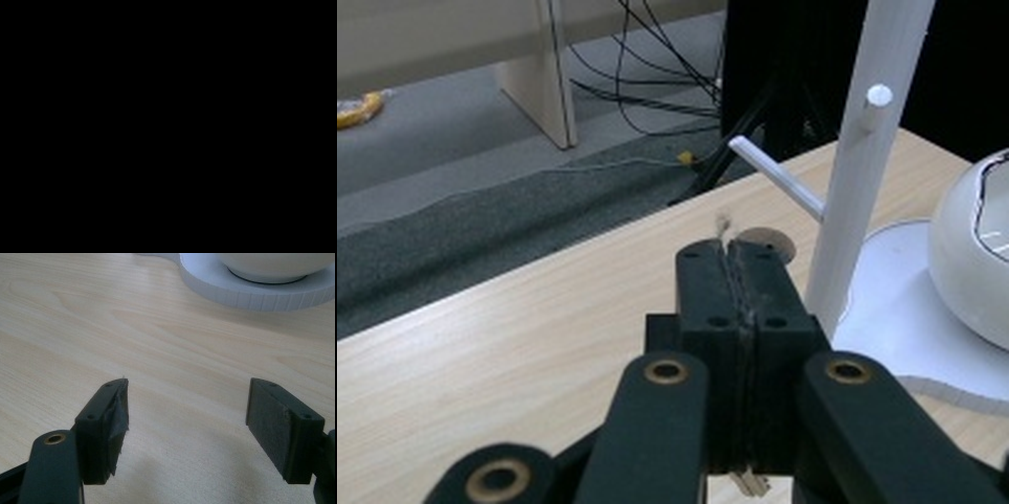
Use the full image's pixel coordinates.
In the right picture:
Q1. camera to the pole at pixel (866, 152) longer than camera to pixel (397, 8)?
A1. No.

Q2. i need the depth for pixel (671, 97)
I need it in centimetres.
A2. Roughly 201.4cm from the viewpoint.

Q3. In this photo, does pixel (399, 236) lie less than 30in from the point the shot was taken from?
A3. No.

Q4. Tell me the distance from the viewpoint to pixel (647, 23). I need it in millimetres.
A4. It's 1596mm away.

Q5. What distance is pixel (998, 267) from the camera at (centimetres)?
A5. Its depth is about 28.4cm.

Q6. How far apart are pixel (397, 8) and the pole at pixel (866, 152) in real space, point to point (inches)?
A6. My estimate is 53.9in.

